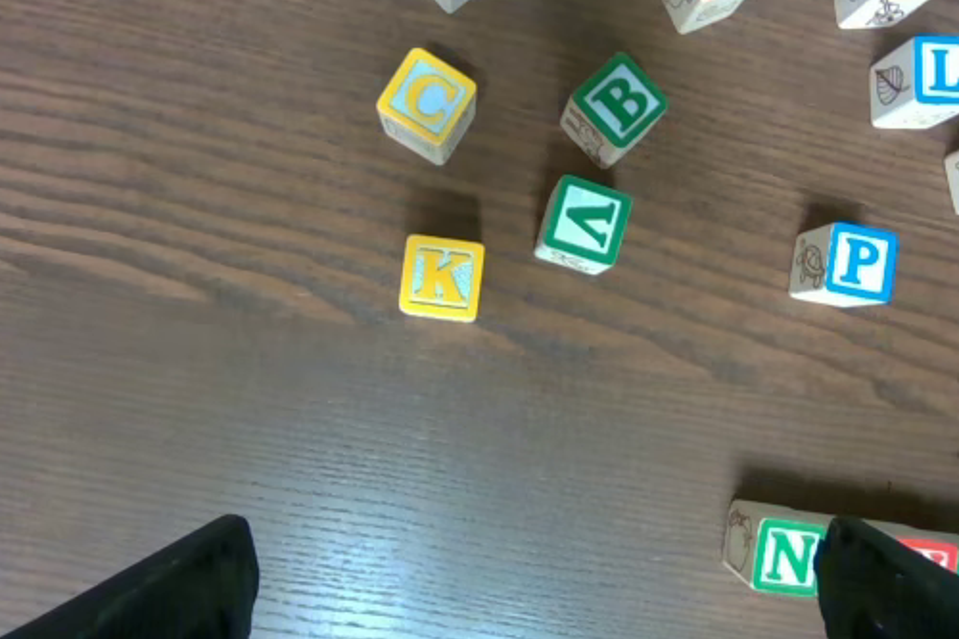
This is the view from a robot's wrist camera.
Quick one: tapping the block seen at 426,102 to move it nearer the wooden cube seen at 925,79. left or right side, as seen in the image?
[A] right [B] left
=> B
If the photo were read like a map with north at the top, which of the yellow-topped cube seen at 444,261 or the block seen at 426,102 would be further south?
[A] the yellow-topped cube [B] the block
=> A
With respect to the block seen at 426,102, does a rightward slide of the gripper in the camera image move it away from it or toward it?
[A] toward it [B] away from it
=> B
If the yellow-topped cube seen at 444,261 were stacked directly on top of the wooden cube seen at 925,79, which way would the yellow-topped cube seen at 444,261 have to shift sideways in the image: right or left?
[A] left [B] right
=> B
